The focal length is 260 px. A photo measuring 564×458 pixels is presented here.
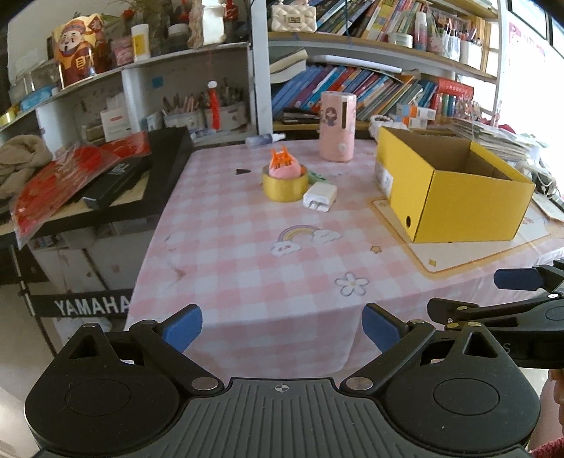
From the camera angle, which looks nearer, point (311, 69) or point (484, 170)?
point (484, 170)

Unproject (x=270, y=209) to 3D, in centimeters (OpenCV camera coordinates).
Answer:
(-2.1, -5.5, 43.0)

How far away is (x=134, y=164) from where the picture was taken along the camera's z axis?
19.52 inches

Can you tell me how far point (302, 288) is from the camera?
0.299 meters

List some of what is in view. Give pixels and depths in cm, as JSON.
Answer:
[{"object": "glossy pink-checked plastic cloth", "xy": [246, 246], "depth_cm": 35.8}, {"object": "box", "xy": [454, 197], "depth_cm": 30.2}, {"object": "soft pink plush toy", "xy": [283, 167], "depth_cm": 41.9}, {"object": "smooth white plastic charger", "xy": [320, 195], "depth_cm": 41.4}]

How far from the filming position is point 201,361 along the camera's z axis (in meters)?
0.286

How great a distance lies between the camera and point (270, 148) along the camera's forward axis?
26.46 inches

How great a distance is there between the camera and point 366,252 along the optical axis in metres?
0.344

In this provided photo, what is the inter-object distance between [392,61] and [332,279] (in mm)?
910

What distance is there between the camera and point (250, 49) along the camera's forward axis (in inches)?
22.32

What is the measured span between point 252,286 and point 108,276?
1.052 metres

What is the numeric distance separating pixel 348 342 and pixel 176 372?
0.920 feet

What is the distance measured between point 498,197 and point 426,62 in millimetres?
765

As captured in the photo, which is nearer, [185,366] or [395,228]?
[185,366]

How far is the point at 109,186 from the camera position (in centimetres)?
44.3

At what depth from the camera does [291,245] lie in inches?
14.08

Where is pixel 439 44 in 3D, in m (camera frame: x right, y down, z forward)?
(0.519, -0.661, 0.569)
